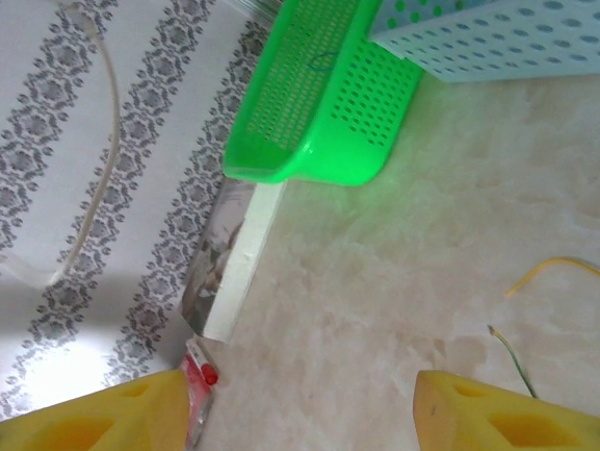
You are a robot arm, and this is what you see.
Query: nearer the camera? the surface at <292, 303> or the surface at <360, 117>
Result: the surface at <360, 117>
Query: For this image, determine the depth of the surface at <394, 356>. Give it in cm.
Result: approximately 28.9 cm
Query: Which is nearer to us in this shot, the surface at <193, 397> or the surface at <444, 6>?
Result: the surface at <444, 6>
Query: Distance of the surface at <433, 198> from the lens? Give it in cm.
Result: approximately 31.6 cm
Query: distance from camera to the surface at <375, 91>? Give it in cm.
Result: approximately 35.1 cm
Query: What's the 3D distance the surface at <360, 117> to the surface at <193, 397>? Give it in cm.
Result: approximately 43.9 cm
